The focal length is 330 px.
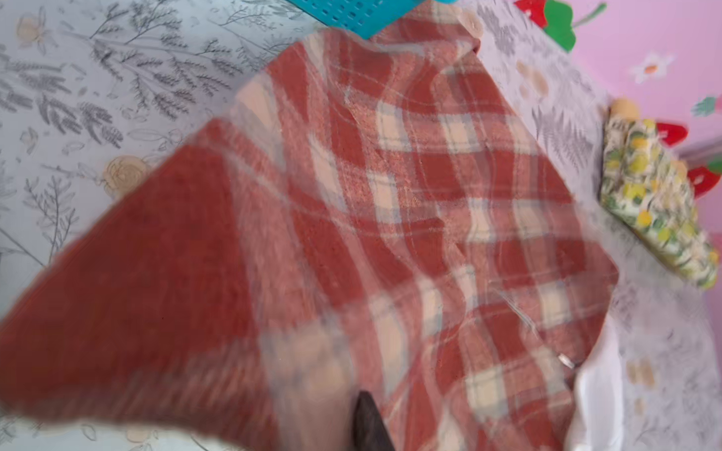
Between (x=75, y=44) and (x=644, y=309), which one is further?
(x=644, y=309)

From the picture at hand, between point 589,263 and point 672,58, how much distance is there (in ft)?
1.548

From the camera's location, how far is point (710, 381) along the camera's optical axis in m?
0.583

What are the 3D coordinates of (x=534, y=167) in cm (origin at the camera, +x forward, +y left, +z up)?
(40.4, -20.1, 6.3)

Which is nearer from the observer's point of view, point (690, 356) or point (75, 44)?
point (75, 44)

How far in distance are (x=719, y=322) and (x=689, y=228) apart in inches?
9.55

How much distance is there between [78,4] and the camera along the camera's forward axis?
21.2 centimetres

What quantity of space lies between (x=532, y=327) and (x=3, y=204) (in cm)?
43.5

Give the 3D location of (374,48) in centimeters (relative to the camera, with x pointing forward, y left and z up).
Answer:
(31.6, -1.1, 15.8)

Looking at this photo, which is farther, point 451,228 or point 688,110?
point 688,110

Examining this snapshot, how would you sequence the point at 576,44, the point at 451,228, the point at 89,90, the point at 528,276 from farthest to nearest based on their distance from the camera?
the point at 576,44 > the point at 528,276 > the point at 451,228 > the point at 89,90

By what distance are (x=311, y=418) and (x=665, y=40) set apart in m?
0.812

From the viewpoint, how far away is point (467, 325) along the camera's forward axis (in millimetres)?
318

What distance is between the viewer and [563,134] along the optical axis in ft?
1.718

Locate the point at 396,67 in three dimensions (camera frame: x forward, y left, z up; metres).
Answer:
(0.320, -0.033, 0.142)

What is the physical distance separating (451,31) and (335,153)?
0.769 ft

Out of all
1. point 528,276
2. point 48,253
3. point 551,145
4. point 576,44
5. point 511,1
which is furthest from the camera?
point 576,44

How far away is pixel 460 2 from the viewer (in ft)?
1.513

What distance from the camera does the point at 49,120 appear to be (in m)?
0.190

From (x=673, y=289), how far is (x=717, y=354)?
0.495ft

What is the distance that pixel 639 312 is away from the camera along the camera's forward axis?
51.4 cm

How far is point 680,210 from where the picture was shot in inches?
23.09

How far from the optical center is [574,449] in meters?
0.323
